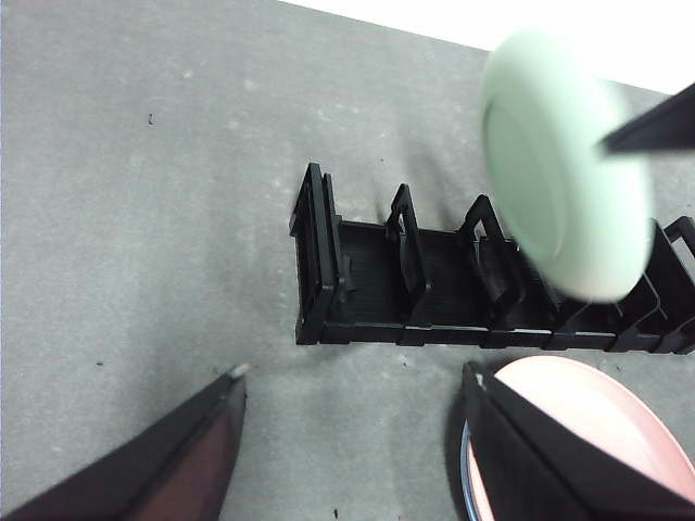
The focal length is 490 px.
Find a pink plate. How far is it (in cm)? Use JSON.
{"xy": [592, 417], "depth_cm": 40.7}
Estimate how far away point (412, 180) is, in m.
0.533
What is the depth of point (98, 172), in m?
0.415
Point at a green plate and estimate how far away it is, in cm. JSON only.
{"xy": [558, 163], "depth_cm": 27.1}
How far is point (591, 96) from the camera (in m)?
0.255
